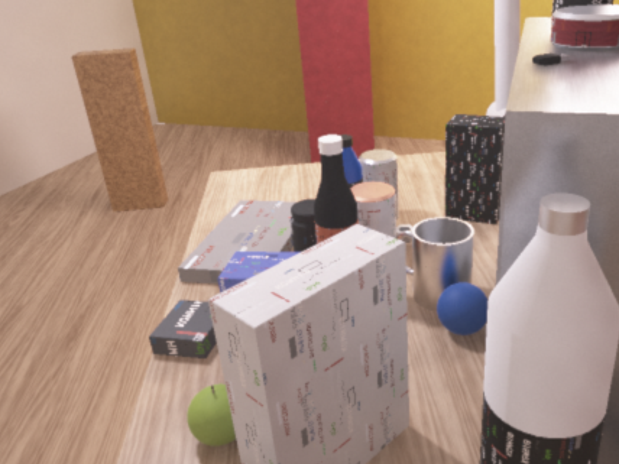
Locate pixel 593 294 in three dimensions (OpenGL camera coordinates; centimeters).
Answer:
(17.8, -3.9, -35.7)

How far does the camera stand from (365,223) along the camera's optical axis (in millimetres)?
906

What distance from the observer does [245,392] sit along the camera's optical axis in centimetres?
48.4

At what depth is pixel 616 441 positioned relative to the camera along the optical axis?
0.507m

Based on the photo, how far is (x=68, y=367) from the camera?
2268 millimetres

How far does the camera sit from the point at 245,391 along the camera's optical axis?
1.583 feet

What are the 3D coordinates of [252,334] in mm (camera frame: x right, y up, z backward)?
(-41, -74, -435)

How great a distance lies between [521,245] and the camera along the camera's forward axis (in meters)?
0.455

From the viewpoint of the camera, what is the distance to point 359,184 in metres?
0.942

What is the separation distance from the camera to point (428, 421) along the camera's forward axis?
0.623 meters

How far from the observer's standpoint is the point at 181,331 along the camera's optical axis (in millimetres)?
771
